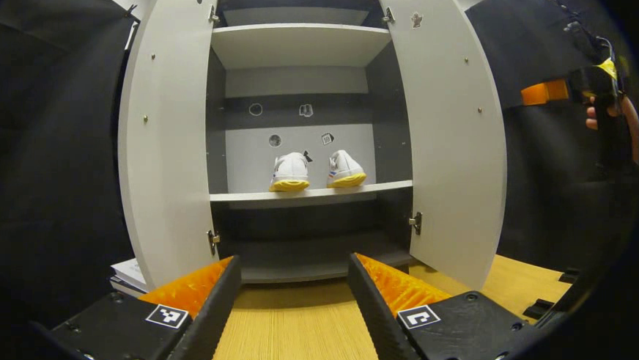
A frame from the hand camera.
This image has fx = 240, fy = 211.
Find the depth of the spot at <231, 35>.
a. 44 cm b. 30 cm
a
Give an estimate of the distance between the spot at <289, 9> and the spot at <279, 254>.
a. 77 cm b. 49 cm
a
How far away from the viewer does the spot at <363, 221> sit?
a. 137 cm b. 266 cm c. 517 cm d. 70 cm
d
Estimate how far the spot at <231, 35> lies from the spot at <462, 162> in the physical scene.
a. 23 cm b. 59 cm c. 37 cm
b
how far away is the spot at <124, 172> from the camera in this shot
a. 17 cm b. 11 cm
a
what's the gap in depth from the spot at <462, 162> to the spot at <236, 17>
a. 37 cm b. 10 cm c. 20 cm
c
